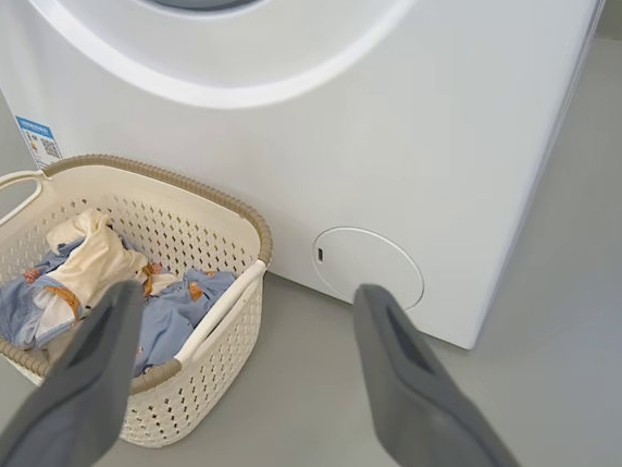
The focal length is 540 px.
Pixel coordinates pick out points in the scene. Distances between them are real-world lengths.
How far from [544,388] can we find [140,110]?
0.430 m

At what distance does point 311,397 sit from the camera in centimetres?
48.5

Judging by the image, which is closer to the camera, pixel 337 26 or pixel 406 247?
pixel 337 26

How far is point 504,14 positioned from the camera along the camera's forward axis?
0.296 m

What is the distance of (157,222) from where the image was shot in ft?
1.791

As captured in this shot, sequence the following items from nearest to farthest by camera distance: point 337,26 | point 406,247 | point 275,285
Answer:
point 337,26 < point 406,247 < point 275,285

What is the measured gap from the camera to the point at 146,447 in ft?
1.470

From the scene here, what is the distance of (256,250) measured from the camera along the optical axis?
0.472 metres

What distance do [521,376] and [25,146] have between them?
2.345 feet

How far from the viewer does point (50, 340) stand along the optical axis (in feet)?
1.499

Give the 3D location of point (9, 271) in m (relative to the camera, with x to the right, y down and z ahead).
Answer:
(-0.299, 0.039, 0.503)

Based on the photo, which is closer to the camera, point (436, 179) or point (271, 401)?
point (436, 179)

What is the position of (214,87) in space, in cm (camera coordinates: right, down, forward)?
(-8.1, -12.4, 44.8)

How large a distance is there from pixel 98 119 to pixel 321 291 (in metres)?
0.286

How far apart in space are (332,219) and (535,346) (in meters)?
0.222

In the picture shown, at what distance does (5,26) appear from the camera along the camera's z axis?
497 millimetres

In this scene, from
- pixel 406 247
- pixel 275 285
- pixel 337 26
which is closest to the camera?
pixel 337 26

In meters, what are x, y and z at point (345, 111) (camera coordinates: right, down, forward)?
(0.024, -0.086, 0.384)

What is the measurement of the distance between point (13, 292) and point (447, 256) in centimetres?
39.2

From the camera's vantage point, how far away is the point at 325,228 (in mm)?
472

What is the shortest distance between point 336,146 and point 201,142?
13.6 centimetres

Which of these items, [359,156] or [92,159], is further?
[92,159]

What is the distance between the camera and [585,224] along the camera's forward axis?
2.081 ft
